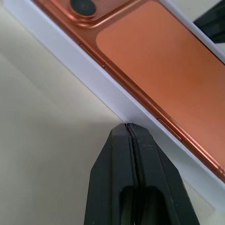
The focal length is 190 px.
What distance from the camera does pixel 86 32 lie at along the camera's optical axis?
0.093 meters

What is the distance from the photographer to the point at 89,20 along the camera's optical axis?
0.319 feet

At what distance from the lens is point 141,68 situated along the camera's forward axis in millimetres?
98

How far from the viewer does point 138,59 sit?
0.330 ft

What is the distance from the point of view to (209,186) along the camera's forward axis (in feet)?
0.310

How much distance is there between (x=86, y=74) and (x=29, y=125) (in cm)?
3.8

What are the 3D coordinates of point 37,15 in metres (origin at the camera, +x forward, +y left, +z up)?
(0.087, 0.036, 0.047)

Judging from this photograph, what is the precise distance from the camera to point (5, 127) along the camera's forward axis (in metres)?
0.085

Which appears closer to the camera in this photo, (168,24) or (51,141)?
(51,141)

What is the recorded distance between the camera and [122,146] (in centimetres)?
6.9

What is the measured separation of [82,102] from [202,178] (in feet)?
0.245

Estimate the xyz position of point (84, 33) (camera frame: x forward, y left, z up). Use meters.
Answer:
(0.092, 0.014, 0.039)

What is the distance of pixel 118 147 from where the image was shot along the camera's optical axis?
6.9 centimetres

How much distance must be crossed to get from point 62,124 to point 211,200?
0.090 metres

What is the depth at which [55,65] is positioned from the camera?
10.0cm

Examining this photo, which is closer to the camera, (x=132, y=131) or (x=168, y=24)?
(x=132, y=131)

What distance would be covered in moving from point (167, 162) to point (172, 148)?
0.026 meters

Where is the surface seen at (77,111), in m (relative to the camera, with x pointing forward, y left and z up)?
(0.100, 0.019, 0.000)

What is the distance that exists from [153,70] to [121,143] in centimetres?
5.0

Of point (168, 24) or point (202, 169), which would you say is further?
point (168, 24)

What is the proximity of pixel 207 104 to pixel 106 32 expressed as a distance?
7.1 cm
